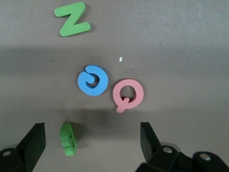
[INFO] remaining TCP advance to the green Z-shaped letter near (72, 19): 1.0 inches
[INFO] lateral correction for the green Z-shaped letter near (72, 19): left
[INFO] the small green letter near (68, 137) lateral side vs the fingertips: left
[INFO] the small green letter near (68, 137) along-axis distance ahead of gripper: 0.5 inches
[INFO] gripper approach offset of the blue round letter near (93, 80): 1.0 inches
